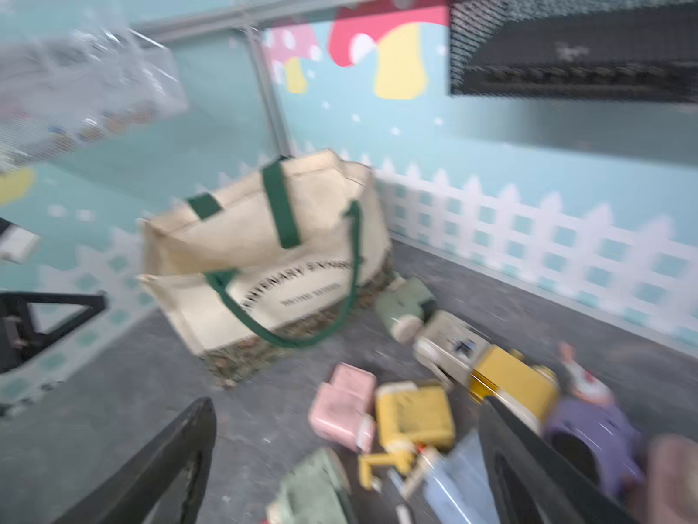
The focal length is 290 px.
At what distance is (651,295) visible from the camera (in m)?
0.438

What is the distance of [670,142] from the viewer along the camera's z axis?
347 mm

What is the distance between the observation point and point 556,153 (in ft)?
1.389

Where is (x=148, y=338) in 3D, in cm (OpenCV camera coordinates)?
(-38.8, 13.8, 57.1)

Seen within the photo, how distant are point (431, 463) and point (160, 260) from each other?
0.413 meters

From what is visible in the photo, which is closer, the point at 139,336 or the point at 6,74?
the point at 6,74

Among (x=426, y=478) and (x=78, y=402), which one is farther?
(x=78, y=402)

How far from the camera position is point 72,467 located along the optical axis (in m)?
0.418

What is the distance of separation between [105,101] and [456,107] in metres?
0.538

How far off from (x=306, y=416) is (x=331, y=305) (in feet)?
0.492

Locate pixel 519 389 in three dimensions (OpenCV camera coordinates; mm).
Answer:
(209, 144, 360)

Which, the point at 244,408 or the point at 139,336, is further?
the point at 139,336

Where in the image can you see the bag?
(261, 254)

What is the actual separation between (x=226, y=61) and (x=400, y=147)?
1.386 ft

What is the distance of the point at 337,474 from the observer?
0.313 m

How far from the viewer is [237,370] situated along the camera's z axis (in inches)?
18.04

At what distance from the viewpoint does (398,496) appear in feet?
1.111

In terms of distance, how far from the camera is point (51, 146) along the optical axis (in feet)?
1.285
